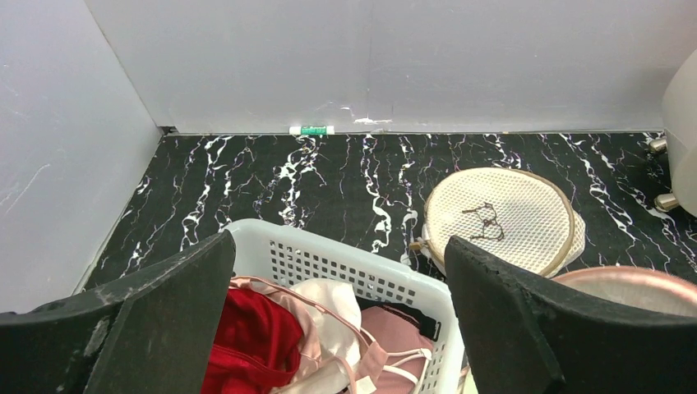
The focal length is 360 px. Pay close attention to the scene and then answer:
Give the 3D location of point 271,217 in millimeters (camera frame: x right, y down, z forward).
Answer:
(-102, 26, 518)

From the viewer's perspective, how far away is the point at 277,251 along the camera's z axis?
387 mm

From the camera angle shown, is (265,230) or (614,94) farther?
(614,94)

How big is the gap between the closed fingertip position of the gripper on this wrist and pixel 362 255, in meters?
0.204

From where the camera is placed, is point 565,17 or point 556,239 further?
point 565,17

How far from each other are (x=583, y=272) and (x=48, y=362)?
13.62 inches

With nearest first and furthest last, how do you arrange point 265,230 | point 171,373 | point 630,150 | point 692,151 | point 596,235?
1. point 171,373
2. point 265,230
3. point 692,151
4. point 596,235
5. point 630,150

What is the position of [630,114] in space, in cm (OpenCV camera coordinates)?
(49.5, -14.7, 60.1)

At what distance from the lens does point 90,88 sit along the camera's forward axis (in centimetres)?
51.3

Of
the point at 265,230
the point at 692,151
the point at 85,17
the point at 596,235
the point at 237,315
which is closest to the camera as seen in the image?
the point at 237,315

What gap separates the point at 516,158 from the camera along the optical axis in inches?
22.59

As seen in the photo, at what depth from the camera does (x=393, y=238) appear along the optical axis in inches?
19.14

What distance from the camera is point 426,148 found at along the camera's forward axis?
59.7 centimetres

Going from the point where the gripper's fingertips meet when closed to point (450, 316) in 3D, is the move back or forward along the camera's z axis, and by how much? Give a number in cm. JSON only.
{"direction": "forward", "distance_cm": 16.3}

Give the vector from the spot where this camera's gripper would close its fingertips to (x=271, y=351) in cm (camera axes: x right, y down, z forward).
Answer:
(-6.4, 12.2, 18.0)

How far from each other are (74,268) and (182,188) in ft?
0.592

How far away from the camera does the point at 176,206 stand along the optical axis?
0.540 m

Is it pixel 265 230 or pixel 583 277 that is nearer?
pixel 583 277

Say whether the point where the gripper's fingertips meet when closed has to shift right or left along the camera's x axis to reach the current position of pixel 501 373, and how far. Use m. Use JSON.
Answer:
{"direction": "right", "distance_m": 0.045}

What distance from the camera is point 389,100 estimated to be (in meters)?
0.610

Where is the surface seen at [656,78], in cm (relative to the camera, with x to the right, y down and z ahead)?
(49.7, -19.3, 55.5)

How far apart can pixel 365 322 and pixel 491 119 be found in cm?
43.9

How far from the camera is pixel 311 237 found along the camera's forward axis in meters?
0.366

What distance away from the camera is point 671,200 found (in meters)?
0.477

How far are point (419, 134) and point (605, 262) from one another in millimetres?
329

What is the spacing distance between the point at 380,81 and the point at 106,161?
45.1 cm

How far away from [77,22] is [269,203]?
0.367m
